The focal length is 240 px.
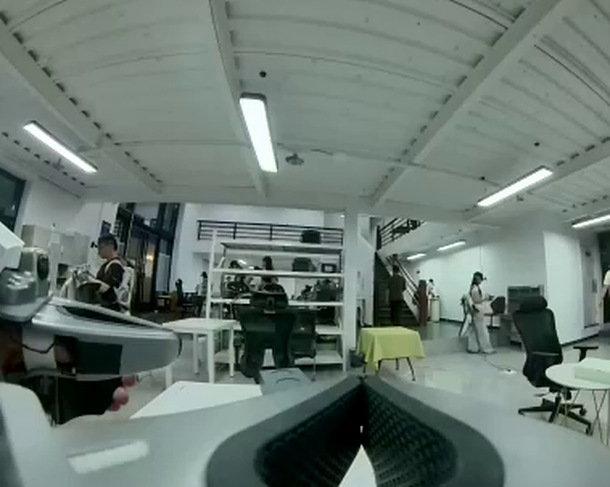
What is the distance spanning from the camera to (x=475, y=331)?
351.7 cm

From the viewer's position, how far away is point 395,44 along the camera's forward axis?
4.697 feet

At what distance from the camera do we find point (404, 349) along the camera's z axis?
104.53 inches

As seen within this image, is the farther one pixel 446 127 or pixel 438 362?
pixel 438 362

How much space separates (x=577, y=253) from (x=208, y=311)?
6946mm

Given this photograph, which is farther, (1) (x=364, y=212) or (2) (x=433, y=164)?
(1) (x=364, y=212)

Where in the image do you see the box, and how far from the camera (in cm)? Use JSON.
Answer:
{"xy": [280, 376], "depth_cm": 79.7}

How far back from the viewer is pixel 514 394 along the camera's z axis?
5.681 feet

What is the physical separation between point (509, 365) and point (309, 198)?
434.1cm

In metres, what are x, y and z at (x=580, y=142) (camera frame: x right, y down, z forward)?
(3.038, -1.298, 1.574)

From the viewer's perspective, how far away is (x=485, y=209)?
12.112 feet

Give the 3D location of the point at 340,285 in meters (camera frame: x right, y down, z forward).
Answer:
(0.575, 0.696, 3.979)

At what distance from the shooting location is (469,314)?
357.4cm

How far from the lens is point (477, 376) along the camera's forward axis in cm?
243.6

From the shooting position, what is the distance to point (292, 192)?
169.66 inches

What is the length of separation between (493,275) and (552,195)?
7.370ft

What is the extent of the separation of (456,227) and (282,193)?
3.763 m
